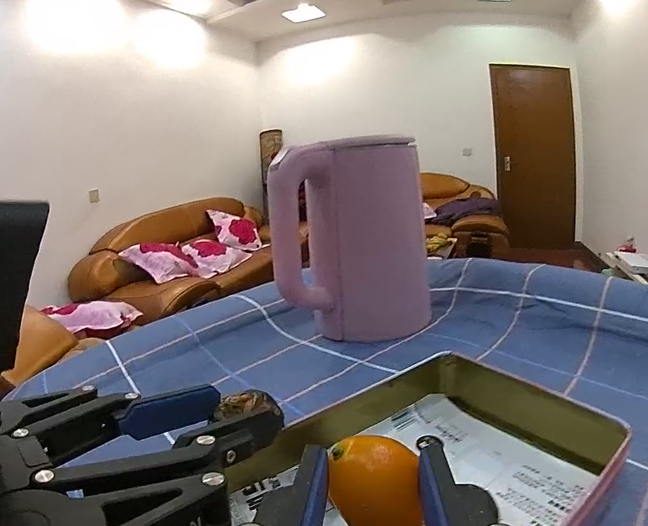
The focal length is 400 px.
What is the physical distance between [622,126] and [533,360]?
317.5cm

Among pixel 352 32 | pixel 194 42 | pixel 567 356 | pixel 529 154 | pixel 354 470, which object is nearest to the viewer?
pixel 354 470

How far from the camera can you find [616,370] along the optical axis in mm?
277

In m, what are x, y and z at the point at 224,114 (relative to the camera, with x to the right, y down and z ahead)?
(-1.064, -1.609, 3.981)

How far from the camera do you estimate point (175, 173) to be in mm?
3316

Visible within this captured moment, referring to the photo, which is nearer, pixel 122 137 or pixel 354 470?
pixel 354 470

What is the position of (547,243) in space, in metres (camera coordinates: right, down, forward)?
(2.385, -0.308, 3.892)

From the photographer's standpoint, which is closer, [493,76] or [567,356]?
[567,356]

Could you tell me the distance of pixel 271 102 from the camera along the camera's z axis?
179.42 inches

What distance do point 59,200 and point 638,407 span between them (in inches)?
114.97

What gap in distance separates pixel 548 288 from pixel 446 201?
3.53m

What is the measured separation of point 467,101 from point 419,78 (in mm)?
564

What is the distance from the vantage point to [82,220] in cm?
243.6

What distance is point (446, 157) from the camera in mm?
4050

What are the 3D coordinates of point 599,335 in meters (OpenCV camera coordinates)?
(0.261, 0.058, 0.314)

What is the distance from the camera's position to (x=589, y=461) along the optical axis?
180mm

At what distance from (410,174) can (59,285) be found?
2576 mm

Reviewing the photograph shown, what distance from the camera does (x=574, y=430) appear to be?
18.9 centimetres

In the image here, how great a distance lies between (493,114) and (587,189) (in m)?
1.24

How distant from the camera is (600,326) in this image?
0.32 metres

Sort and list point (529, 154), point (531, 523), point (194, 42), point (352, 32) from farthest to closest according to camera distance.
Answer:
point (352, 32), point (529, 154), point (194, 42), point (531, 523)

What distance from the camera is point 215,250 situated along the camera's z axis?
8.605 feet

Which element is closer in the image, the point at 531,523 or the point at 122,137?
the point at 531,523
